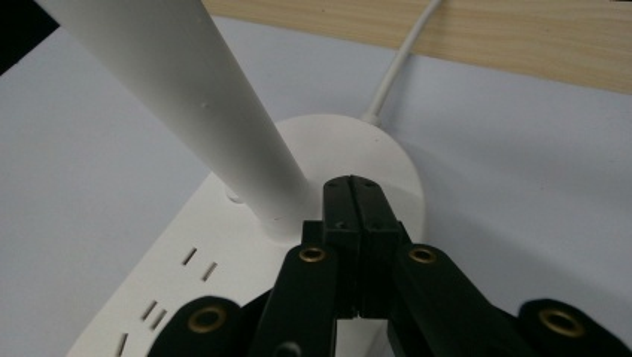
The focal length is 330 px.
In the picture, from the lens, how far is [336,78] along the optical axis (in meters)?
0.203

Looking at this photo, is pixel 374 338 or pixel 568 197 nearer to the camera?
pixel 374 338

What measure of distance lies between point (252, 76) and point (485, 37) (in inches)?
6.17

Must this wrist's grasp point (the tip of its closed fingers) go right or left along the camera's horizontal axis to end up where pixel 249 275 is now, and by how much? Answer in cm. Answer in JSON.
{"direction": "left", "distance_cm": 3.3}

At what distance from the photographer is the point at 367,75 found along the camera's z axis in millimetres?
197

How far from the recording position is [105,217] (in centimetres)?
20.0

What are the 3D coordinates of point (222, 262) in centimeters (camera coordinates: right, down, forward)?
(-3.6, 3.3, 12.5)

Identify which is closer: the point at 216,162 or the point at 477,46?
the point at 216,162

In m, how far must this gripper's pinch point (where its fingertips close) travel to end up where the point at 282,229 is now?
0.024

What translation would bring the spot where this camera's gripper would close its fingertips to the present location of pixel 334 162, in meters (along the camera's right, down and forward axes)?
(-0.001, -0.013, 0.023)

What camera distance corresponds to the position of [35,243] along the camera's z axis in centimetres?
20.8

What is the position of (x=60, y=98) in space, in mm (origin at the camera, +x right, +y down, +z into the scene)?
(-235, -73, 296)

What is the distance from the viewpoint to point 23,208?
230 mm

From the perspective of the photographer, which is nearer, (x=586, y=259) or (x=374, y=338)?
(x=374, y=338)

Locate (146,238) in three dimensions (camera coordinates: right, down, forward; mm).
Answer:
(-95, 34, 182)

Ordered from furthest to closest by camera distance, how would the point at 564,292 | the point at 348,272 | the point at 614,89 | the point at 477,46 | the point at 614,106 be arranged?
the point at 477,46, the point at 614,89, the point at 614,106, the point at 564,292, the point at 348,272

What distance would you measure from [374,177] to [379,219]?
0.053 m

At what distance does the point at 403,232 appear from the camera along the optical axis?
8.0cm

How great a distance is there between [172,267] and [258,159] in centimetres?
7.4

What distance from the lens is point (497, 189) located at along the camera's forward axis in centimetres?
14.0

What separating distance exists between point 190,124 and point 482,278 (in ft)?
0.385

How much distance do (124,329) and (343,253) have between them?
4.05 inches

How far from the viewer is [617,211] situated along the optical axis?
0.400 feet

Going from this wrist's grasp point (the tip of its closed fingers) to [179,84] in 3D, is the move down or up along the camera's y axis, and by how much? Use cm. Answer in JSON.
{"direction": "up", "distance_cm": 2.5}

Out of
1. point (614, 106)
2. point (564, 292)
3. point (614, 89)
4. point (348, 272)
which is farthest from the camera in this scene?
point (614, 89)

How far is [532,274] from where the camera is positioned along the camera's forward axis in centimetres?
12.0

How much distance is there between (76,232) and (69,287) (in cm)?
3.6
